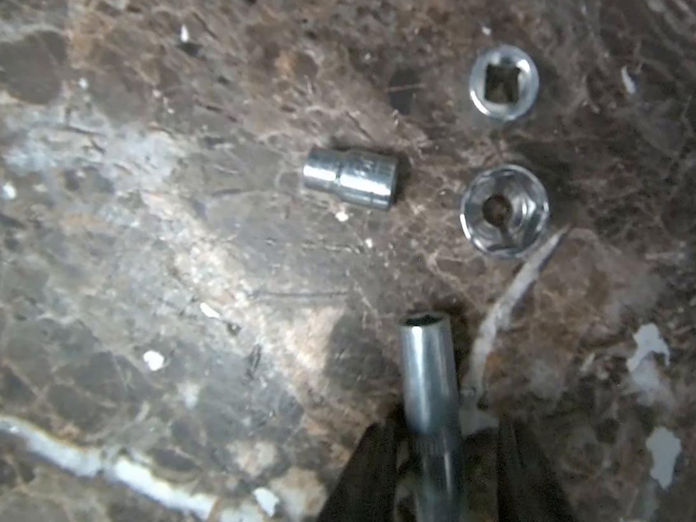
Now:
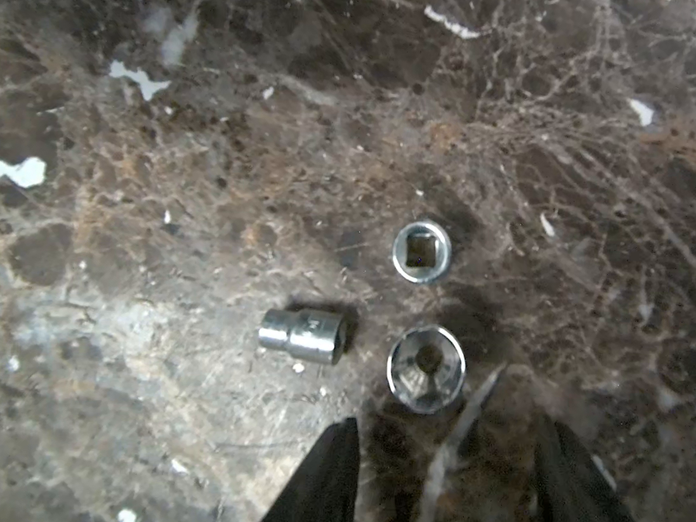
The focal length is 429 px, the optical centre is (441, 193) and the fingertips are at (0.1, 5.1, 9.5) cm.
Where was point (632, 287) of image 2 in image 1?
out of view
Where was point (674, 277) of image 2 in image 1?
out of view
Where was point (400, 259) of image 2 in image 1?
[478, 92]
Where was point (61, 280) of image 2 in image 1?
[58, 99]
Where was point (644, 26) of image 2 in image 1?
out of view
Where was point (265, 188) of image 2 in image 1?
[303, 9]
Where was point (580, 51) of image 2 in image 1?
out of view
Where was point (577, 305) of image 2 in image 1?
[650, 171]
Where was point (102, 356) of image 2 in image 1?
[114, 190]
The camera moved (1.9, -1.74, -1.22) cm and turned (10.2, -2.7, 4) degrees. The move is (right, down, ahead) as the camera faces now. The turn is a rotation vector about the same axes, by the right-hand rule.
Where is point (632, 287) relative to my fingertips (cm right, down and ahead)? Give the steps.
Match in image 1: out of view, so can't triangulate
Estimated depth ≈ 10.9 cm
Right of the camera ≈ 4.9 cm
Down from the camera ≈ 2.2 cm
Offset = (right, down, depth) - fingertips = (4.9, 2.2, 10.9) - (0.1, 5.1, 9.5) = (4.8, -2.9, 1.4) cm
Between the fingers? no
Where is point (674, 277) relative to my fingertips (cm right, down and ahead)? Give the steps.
Match in image 1: out of view, so can't triangulate
Estimated depth ≈ 10.9 cm
Right of the camera = (x - centre x) * depth / focal length = (674 - 441) * 10.9 / 429 = 5.9 cm
Down from the camera = (y - centre y) * depth / focal length = (277 - 193) * 10.9 / 429 = 2.1 cm
Offset = (right, down, depth) - fingertips = (5.9, 2.1, 10.9) - (0.1, 5.1, 9.5) = (5.8, -3.0, 1.4) cm
Between the fingers? no
